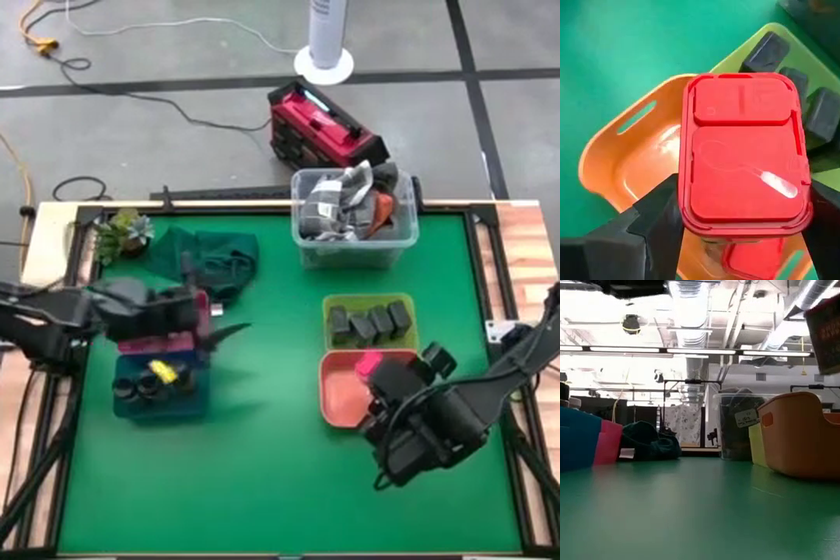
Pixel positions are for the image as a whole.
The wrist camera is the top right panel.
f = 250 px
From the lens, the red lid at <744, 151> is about 8.9 cm away.
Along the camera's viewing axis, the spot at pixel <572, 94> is 29.9 cm out.
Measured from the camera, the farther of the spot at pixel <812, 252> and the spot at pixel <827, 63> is the spot at pixel <827, 63>.
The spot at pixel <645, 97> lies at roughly 22.5 cm from the camera.
